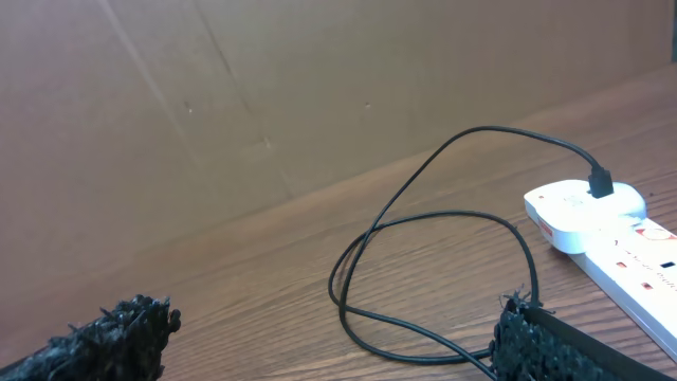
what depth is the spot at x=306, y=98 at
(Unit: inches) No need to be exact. 23
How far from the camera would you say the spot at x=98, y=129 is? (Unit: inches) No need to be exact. 25
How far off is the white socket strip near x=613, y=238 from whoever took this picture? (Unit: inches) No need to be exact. 11
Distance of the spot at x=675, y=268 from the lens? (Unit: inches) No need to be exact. 9
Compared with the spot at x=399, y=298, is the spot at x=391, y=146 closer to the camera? no
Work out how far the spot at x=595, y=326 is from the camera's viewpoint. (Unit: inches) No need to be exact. 10
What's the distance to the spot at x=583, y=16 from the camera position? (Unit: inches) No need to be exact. 20
